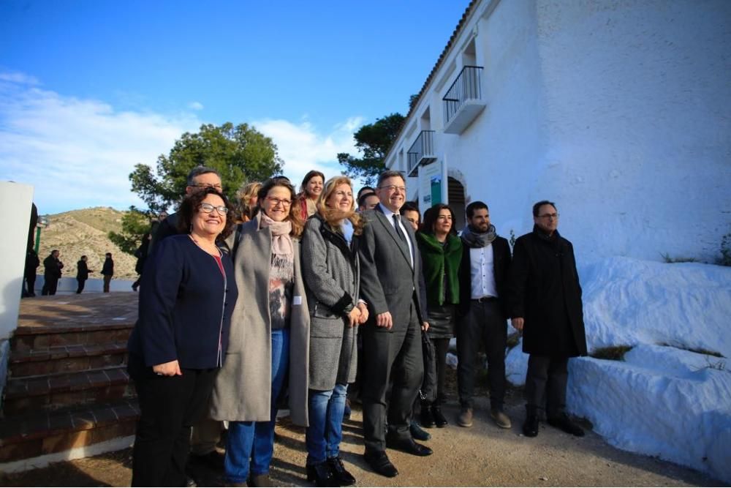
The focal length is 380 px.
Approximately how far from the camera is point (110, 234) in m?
20.0

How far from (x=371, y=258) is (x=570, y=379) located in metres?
2.35

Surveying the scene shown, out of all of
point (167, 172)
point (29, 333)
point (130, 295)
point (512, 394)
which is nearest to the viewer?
point (29, 333)

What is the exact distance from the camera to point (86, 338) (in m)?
3.71

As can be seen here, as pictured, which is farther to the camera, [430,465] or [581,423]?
[581,423]

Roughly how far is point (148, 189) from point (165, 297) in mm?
22993

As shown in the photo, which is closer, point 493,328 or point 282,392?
point 282,392

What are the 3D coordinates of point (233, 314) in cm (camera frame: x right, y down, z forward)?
(-78, 42, 226)

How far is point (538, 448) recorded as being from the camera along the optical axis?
9.74 feet

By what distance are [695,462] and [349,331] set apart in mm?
2533

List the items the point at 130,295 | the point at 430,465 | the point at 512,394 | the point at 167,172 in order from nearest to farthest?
the point at 430,465, the point at 512,394, the point at 130,295, the point at 167,172

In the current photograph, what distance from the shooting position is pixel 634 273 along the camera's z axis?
14.8ft

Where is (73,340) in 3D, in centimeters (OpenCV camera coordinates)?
(-274, 91, 362)

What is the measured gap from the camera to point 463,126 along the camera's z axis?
9.95 metres

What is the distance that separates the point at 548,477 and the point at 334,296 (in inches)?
73.8

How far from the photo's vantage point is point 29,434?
2516mm

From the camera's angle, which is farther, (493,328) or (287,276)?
(493,328)

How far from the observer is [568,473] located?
2613 millimetres

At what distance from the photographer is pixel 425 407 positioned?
343 cm

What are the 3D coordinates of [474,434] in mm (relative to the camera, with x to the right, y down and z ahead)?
(905, 1585, 3207)

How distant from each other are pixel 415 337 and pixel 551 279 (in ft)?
4.68

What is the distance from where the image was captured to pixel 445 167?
645cm

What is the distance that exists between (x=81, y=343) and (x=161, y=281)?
260 cm
